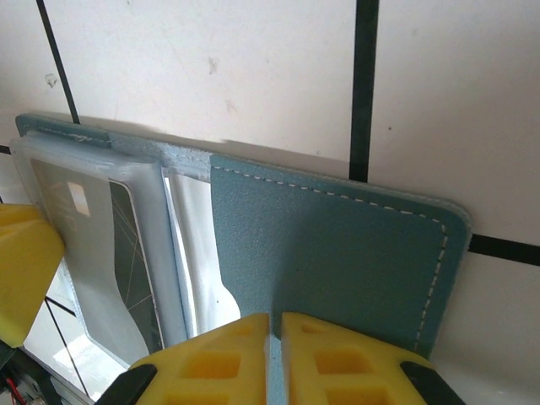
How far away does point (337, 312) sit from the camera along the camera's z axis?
3.20 inches

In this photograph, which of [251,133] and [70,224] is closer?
[251,133]

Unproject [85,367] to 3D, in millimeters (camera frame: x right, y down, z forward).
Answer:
(-127, 112, 228)

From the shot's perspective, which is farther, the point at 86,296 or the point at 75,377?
the point at 75,377

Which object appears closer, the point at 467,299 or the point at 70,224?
the point at 467,299

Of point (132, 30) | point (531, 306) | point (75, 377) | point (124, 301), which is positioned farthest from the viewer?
point (75, 377)

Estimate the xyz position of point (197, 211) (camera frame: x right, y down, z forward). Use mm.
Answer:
(-21, 2, 97)

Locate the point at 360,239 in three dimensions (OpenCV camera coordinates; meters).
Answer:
(0.019, 0.007, 0.071)

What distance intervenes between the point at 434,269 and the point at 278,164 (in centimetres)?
4.0

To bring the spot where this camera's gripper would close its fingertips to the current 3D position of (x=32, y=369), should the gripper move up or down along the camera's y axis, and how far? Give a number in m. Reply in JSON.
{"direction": "down", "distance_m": 0.115}

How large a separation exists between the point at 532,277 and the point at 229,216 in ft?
0.22

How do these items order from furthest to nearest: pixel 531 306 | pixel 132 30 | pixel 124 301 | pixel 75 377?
pixel 75 377 → pixel 124 301 → pixel 132 30 → pixel 531 306

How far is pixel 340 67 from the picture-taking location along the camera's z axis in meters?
0.06

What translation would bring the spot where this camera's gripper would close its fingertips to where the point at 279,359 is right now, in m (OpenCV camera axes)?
(0.001, 0.012, 0.008)

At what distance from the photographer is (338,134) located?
0.07m

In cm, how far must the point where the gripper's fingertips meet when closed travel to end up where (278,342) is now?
0.8

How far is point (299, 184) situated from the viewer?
7.4 centimetres

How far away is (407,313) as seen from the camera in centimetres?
7.2

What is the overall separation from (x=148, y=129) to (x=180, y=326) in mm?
69

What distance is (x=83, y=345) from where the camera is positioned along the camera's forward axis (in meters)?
0.21

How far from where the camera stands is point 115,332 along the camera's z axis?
0.13 m

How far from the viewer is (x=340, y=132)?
6.7 centimetres

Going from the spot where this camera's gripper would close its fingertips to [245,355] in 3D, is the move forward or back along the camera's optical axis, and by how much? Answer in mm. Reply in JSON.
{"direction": "back", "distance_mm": 26}

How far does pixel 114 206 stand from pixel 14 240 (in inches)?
1.71

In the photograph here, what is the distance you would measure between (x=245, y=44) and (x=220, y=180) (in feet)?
0.11

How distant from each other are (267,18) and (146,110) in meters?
0.05

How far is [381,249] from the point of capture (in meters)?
0.07
